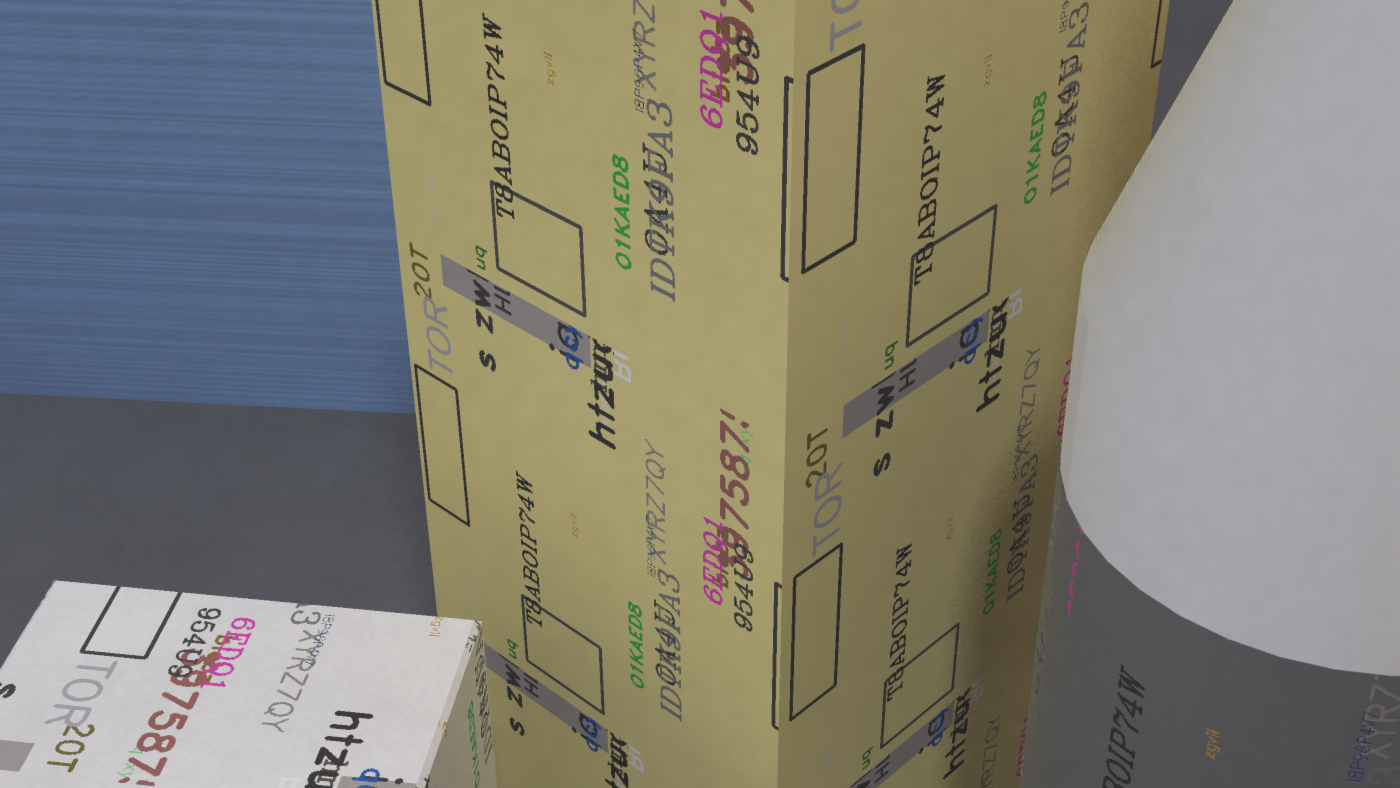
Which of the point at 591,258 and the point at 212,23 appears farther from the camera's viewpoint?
the point at 212,23

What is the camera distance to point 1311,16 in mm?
181

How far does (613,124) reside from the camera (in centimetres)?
22.8

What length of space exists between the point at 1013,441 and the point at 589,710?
71 mm

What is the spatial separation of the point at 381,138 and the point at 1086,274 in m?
0.209

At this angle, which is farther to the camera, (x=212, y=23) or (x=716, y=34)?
(x=212, y=23)

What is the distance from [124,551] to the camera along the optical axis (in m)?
0.393

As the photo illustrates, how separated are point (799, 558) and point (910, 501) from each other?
2.2cm

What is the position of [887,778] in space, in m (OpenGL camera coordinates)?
(0.026, -0.054, -0.286)

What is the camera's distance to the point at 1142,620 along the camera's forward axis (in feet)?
0.686

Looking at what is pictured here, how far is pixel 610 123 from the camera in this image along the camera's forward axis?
8.98 inches

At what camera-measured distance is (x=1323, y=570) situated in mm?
192

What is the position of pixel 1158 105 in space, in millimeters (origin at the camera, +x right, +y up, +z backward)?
(120, 76, -538)

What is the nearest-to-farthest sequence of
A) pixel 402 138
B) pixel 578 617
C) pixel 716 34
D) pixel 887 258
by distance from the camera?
1. pixel 716 34
2. pixel 887 258
3. pixel 402 138
4. pixel 578 617

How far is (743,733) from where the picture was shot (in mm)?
263

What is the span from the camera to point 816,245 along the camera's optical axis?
220mm

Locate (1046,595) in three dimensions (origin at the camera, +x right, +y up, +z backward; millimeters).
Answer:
(39, -23, -233)

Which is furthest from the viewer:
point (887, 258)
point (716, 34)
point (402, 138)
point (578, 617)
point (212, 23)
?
point (212, 23)

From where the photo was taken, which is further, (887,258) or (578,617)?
(578,617)

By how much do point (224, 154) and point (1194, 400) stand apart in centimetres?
25.1

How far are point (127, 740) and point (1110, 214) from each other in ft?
0.435

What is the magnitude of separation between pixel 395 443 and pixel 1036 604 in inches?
6.52

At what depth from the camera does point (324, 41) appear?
0.380 meters
